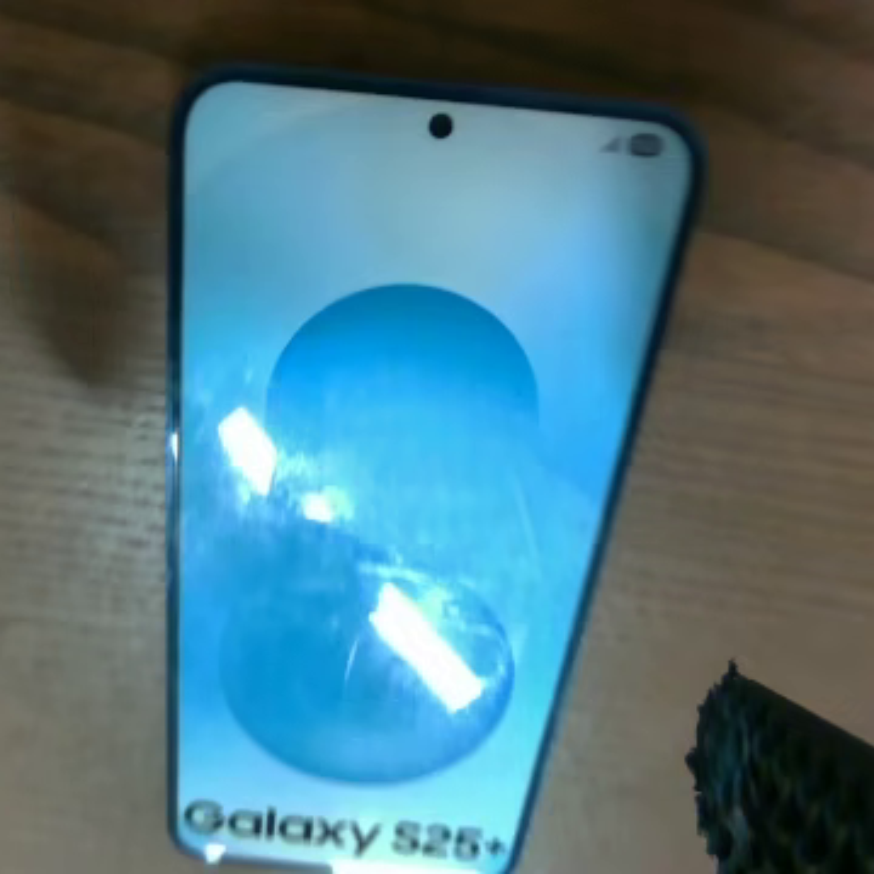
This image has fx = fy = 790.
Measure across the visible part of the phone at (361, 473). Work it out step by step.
Real span ≈ 7.3 cm
Edges: (170, 459), (616, 492)
Span in pixels = √((616 - 170)² + (492 - 459)²) = 447 px
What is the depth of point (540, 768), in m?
0.16
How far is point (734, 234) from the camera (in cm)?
11.9
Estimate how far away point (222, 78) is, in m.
0.11
